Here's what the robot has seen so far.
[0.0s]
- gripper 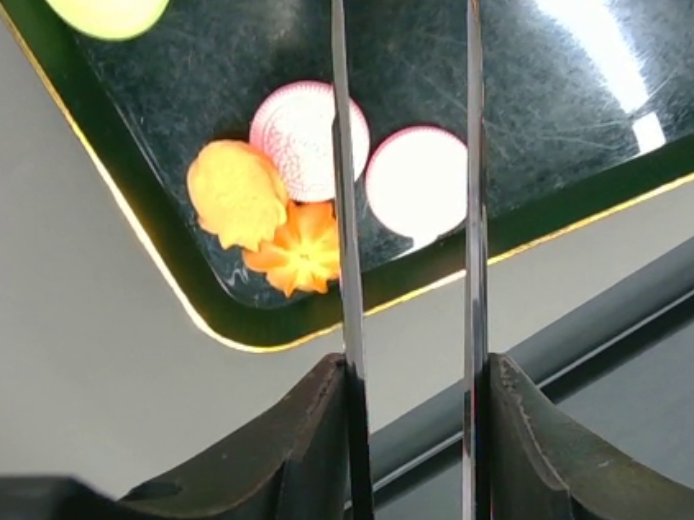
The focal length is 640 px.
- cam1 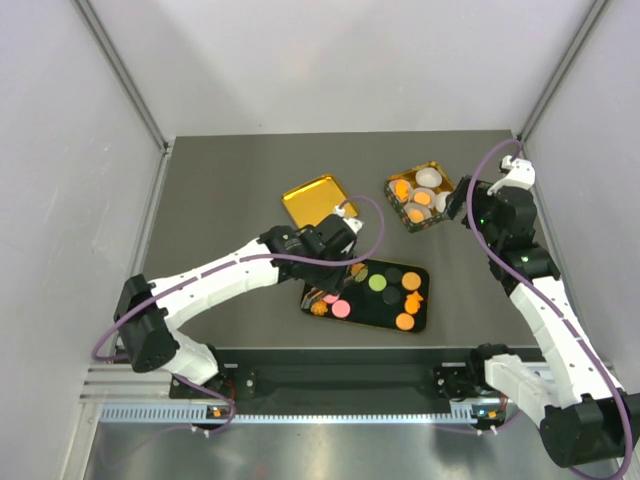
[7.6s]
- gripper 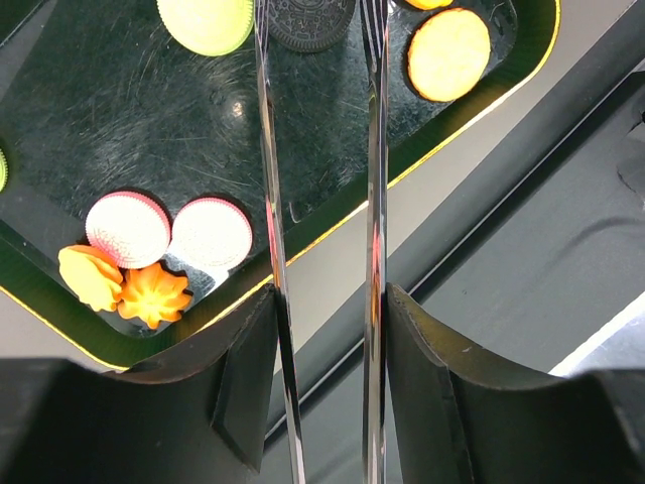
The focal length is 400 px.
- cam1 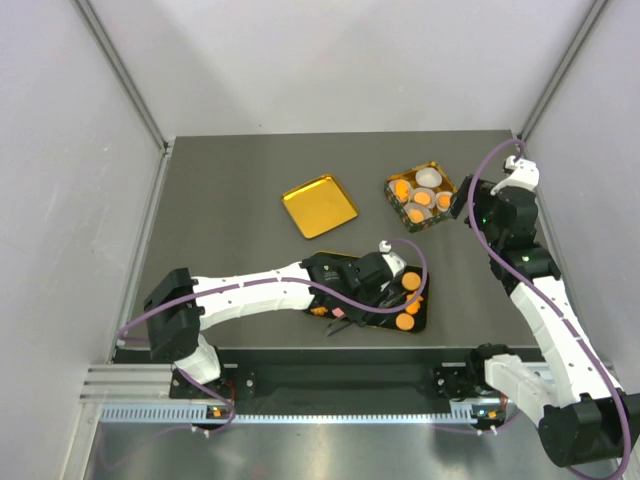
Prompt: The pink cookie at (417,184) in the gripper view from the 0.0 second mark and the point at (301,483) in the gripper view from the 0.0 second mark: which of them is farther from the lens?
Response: The pink cookie at (417,184) in the gripper view from the 0.0 second mark

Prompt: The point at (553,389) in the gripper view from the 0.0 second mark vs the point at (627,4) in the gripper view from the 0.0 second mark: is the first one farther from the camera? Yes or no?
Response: Yes

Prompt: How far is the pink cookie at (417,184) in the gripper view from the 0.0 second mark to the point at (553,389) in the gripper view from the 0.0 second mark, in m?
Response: Around 0.135 m

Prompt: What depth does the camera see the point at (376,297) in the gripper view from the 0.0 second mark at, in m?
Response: Around 0.264 m

